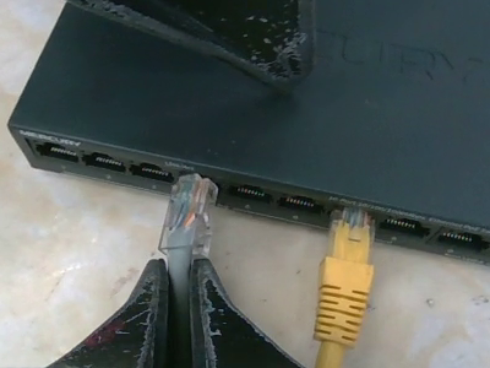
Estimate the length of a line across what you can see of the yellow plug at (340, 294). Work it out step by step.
True span ≈ 1.2 cm
Opposite edges: (320, 293), (368, 297)
Span in the image = sqrt((368 - 320)^2 + (297 - 293)^2) = 48 px
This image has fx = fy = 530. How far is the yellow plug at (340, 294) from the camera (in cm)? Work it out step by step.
Distance = focal length * true span / span in the image = 530 * 1.2 / 48 = 13.2 cm
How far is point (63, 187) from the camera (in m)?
0.173
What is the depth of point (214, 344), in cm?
8.8
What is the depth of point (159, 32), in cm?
12.5
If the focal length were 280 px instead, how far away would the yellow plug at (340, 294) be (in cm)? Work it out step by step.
Distance = focal length * true span / span in the image = 280 * 1.2 / 48 = 7.0 cm
